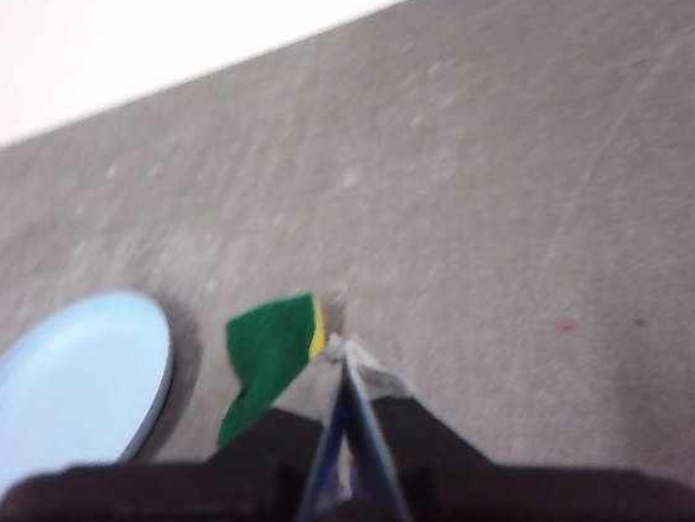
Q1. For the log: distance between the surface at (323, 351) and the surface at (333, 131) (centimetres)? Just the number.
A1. 47.4

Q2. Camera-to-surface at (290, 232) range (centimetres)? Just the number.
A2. 49.3

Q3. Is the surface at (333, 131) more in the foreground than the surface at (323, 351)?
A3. no

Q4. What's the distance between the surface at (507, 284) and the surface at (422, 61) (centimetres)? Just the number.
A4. 32.3

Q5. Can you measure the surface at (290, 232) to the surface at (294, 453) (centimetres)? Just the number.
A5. 41.6

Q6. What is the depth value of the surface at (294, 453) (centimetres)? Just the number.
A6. 8.3

